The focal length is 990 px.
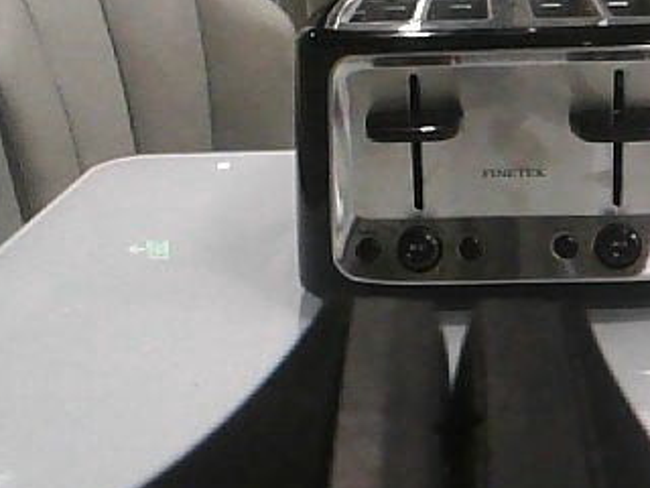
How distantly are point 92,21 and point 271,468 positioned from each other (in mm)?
1571

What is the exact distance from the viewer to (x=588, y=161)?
556 mm

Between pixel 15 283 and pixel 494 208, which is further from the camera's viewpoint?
pixel 15 283

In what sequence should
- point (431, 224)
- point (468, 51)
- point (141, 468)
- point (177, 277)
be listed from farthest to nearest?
point (177, 277)
point (431, 224)
point (468, 51)
point (141, 468)

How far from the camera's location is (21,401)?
559 millimetres

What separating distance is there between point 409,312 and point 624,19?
0.483m

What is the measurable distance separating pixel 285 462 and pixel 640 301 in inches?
20.43

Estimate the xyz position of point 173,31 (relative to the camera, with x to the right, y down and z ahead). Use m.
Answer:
(-0.242, -0.342, 1.624)

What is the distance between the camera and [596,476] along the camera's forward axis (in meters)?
0.082

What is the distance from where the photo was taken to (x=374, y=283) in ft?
1.941

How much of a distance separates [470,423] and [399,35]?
0.482m

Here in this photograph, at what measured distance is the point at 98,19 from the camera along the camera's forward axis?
5.184 feet

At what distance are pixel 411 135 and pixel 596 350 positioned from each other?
459 mm

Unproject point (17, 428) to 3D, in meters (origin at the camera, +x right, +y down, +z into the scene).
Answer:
(-0.151, 0.090, 0.536)

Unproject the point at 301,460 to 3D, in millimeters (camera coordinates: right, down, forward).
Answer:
(-2, 17, 84)

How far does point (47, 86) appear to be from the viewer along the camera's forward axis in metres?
1.501

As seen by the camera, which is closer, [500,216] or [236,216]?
[500,216]

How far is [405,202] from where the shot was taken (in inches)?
22.88

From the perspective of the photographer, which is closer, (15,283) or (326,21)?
(326,21)

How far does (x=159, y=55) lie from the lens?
1619 mm

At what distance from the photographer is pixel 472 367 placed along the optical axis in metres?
0.101

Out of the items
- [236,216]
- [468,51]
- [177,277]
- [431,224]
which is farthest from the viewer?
[236,216]
